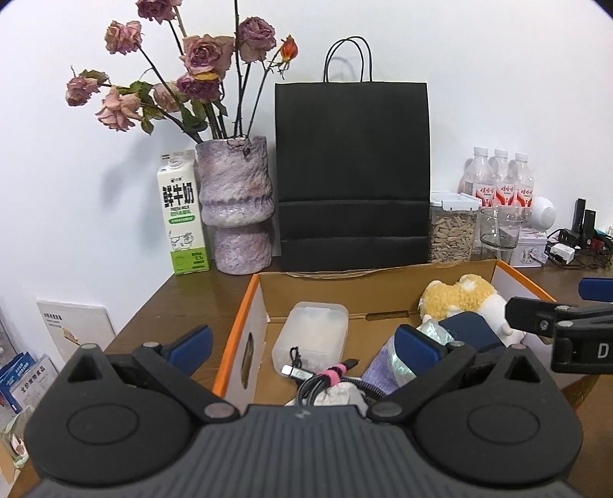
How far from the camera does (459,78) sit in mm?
460

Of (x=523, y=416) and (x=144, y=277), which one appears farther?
(x=144, y=277)

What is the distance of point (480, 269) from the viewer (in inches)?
13.29

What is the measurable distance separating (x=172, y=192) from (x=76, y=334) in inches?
29.40

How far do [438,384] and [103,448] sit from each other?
85 mm

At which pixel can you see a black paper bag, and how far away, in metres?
(353, 172), 0.446 metres

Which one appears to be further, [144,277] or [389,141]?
[144,277]

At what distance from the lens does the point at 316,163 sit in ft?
1.459

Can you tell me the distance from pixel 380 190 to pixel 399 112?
0.451ft

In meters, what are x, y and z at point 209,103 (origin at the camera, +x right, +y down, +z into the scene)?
(-0.150, -0.244, 0.391)

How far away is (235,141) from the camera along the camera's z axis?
42.2 cm

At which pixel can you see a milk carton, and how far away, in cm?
(183, 215), 49.7 cm

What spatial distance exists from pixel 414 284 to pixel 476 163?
13.77 inches

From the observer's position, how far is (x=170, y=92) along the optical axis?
0.386 m

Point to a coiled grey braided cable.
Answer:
(318, 379)

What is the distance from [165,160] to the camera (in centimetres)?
48.3

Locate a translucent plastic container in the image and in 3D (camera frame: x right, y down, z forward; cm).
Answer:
(312,333), at (0.8, 7.7, 27.6)

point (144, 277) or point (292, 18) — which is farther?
point (144, 277)

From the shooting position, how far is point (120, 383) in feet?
0.202

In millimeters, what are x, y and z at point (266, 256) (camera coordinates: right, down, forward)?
(-70, 1, 534)

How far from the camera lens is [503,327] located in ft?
0.795

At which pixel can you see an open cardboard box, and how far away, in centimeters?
(264,295), 35.2 centimeters
